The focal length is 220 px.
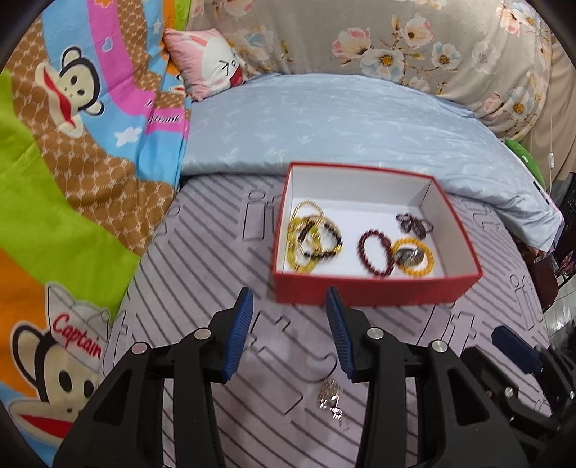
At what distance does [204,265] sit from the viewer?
26.2 cm

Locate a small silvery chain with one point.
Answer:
(331, 397)

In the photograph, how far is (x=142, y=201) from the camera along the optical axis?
34.4 centimetres

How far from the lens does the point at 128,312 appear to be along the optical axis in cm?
21.1

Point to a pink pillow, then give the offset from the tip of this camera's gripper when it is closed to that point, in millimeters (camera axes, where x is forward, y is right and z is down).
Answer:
(205, 61), offset (459, -306, -671)

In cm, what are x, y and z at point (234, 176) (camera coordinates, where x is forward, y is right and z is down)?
(38.4, -9.7, -10.3)

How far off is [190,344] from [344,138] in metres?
0.45

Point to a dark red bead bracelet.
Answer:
(374, 252)

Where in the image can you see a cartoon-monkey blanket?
(90, 144)

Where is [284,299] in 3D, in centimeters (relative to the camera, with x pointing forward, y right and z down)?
(22.1, -0.3, 6.7)

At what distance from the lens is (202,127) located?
471 millimetres

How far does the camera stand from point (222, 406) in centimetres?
15.5

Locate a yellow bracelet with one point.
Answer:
(412, 257)

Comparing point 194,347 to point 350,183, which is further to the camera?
point 350,183

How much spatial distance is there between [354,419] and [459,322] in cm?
16.9

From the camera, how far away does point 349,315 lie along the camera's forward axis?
0.09 m

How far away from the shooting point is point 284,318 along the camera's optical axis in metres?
0.22

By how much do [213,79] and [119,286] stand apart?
0.78 m

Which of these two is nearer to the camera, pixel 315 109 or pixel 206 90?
pixel 315 109

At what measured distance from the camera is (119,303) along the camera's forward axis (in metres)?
0.22

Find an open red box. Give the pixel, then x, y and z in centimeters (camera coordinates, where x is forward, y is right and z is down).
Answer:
(360, 291), at (19.2, 6.7, 5.3)

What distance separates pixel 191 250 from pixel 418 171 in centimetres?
39.5

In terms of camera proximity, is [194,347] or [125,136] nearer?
[194,347]
